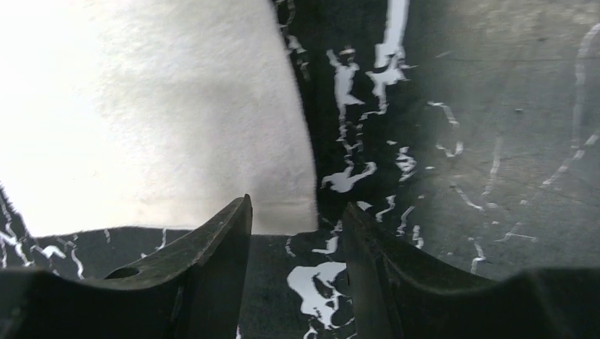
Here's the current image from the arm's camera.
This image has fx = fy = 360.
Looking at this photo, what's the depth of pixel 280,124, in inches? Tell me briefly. Pixel 280,124 is at a depth of 5.6 inches.
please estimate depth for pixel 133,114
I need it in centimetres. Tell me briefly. From the viewpoint of this photo, pixel 133,114 is 15.2 centimetres away.
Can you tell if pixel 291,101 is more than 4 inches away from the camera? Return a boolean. True
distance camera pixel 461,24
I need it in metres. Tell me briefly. From the viewpoint of this photo, pixel 461,24 is 0.114 metres away.
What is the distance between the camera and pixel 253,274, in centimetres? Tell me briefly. Measured from the camera, pixel 253,274 is 18.1 centimetres away.
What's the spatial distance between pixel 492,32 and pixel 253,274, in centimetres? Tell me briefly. Pixel 492,32 and pixel 253,274 are 14.6 centimetres apart.
